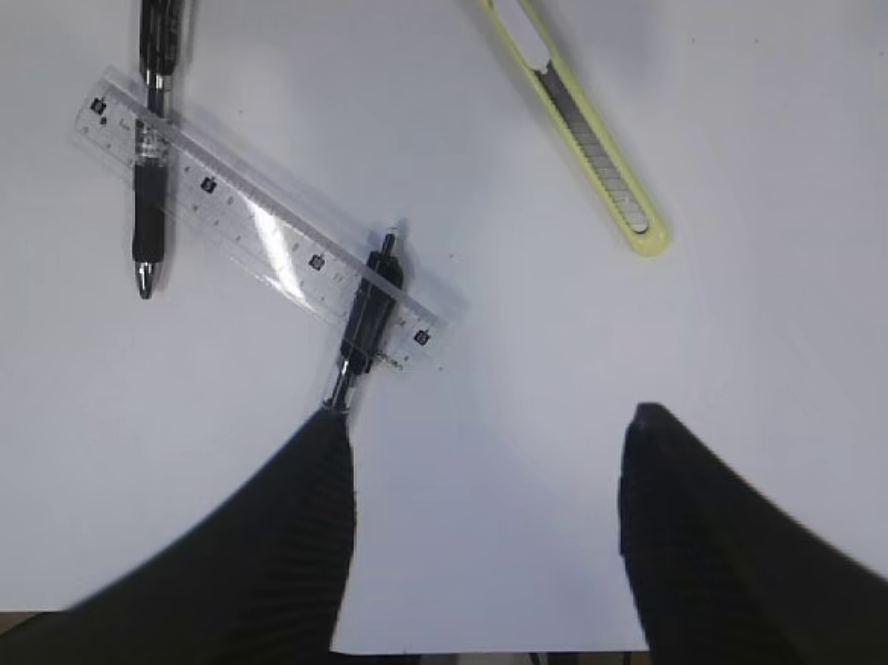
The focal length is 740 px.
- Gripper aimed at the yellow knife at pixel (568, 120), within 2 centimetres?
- no
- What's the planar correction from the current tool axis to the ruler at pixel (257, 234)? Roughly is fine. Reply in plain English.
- Shift 8 centimetres left and 3 centimetres down.
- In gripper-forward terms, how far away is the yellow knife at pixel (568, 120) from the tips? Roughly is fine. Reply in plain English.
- Roughly 17 centimetres.
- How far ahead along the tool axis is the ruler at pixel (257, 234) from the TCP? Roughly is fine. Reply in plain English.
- That'd be 17 centimetres.
